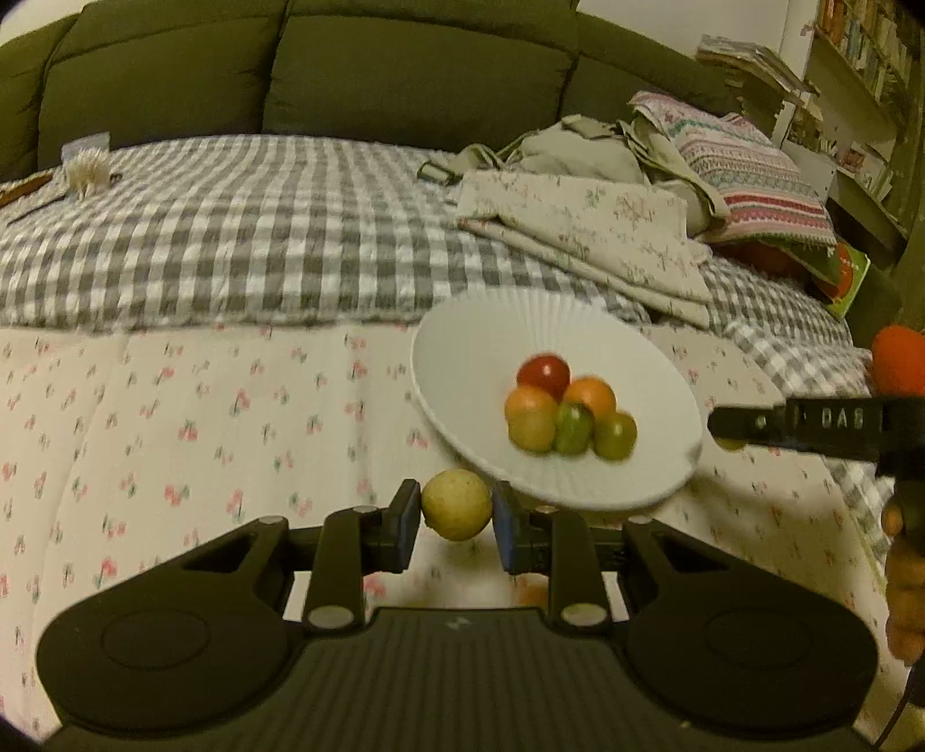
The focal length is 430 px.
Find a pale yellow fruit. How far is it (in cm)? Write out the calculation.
Position in the image: (454, 500)
Edge pixels: (431, 479), (481, 529)
Size in the image = √((481 - 431)² + (529 - 479)²) = 71 px
Physical size ≈ 2.5 cm
Distance = focal length × physical size / size in the image = 430 × 2.5 / 71 = 15.1 cm
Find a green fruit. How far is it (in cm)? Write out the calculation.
Position in the image: (573, 419)
Edge pixels: (572, 455), (576, 403)
Size in the image = √((576 - 572)² + (455 - 403)²) = 52 px
Physical size ≈ 3.2 cm
Distance = focal length × physical size / size in the image = 430 × 3.2 / 52 = 26.5 cm
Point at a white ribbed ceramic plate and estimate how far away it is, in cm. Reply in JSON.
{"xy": [470, 346], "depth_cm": 31.7}
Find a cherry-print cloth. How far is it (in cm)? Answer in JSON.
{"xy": [139, 448], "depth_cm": 22.0}
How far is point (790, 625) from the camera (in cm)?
4.6
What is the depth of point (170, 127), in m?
0.564
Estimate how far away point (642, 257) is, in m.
0.457
